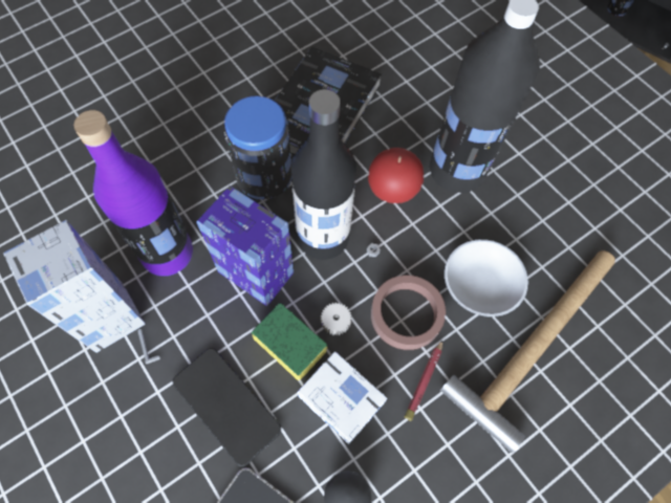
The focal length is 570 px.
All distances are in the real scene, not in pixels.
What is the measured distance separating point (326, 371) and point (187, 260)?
256 millimetres

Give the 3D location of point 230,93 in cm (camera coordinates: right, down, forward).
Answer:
(-17.4, -26.0, 93.5)

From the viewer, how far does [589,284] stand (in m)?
0.784

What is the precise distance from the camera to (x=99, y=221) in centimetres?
83.3

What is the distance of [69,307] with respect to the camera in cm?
62.4

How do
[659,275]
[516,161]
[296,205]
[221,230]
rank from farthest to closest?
[516,161]
[659,275]
[296,205]
[221,230]

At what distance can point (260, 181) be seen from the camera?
2.633 ft

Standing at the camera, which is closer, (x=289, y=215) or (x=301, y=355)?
(x=301, y=355)

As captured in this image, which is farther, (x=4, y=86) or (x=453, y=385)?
(x=4, y=86)

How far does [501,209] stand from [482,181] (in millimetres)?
49

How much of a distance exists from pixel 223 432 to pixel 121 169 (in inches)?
13.53

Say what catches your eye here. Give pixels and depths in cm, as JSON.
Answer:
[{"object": "bottle", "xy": [135, 199], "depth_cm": 62.4}, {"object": "pencil", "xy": [424, 383], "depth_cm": 73.8}, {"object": "hammer", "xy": [525, 359], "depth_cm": 73.9}, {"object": "gear", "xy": [333, 324], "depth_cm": 76.3}]

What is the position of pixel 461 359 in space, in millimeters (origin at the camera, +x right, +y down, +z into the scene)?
(167, 144, 762)

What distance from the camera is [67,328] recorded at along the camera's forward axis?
0.658 meters

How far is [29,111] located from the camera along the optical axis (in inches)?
35.91

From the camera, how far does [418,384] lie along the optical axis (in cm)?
74.1

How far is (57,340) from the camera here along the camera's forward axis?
2.488 ft

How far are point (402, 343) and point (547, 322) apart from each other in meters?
0.196
